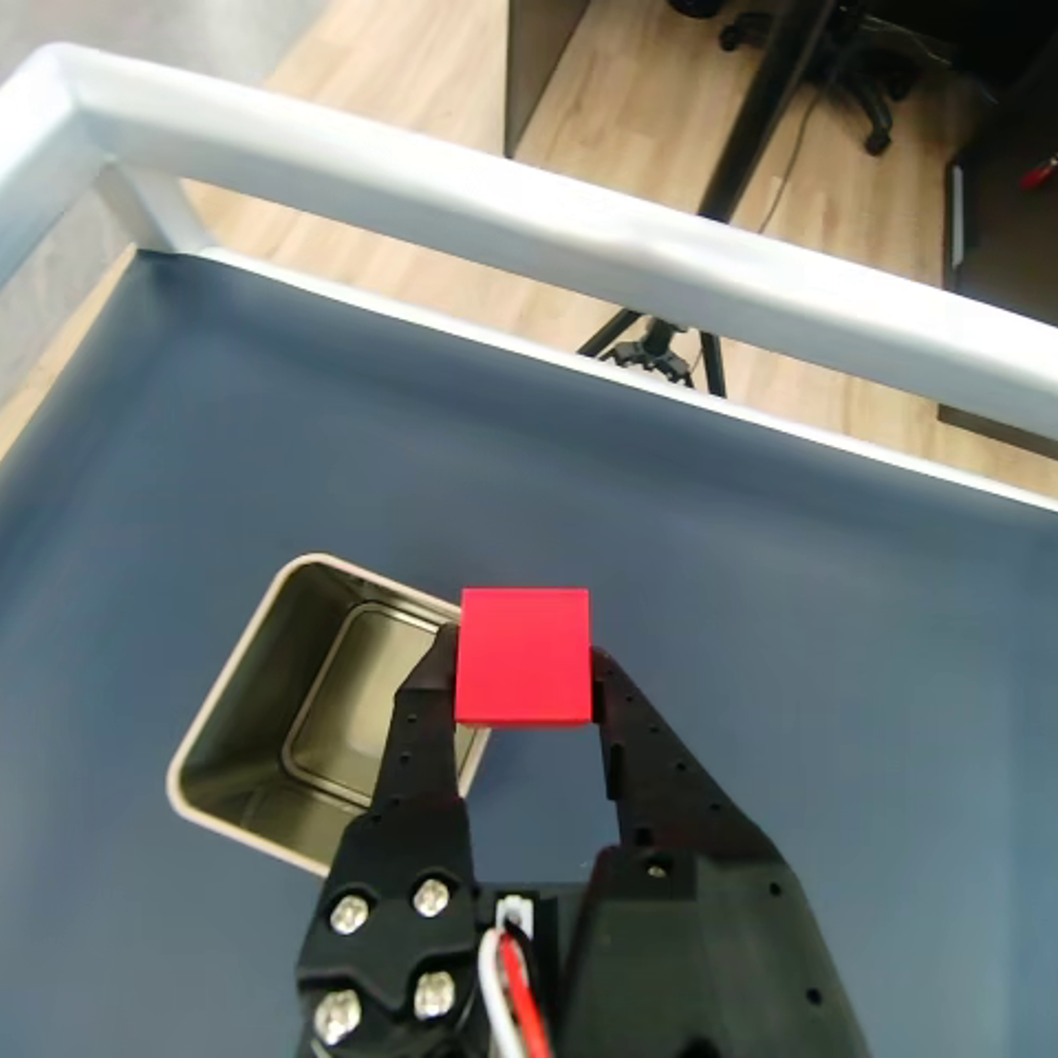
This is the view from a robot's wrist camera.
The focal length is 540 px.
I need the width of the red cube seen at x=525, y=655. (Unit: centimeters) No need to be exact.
3 cm
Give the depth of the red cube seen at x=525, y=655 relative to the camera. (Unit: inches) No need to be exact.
5 in
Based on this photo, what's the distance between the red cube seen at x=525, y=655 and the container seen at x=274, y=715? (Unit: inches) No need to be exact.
5 in
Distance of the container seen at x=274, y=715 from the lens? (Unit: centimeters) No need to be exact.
21 cm
